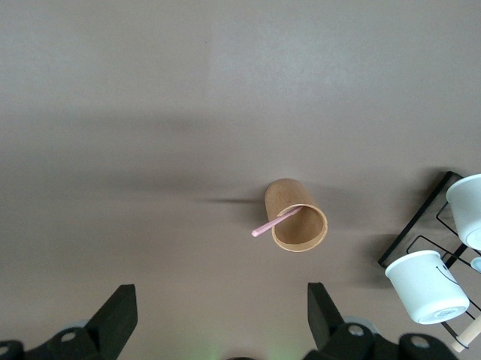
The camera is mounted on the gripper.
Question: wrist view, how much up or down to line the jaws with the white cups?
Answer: It's 134 millimetres down.

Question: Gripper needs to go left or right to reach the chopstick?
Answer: Easy: right.

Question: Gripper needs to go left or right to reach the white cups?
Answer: Right, no doubt.

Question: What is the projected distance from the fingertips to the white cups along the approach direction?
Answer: Still 261 millimetres.

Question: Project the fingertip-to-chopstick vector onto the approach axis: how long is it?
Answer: 246 millimetres along the approach axis.

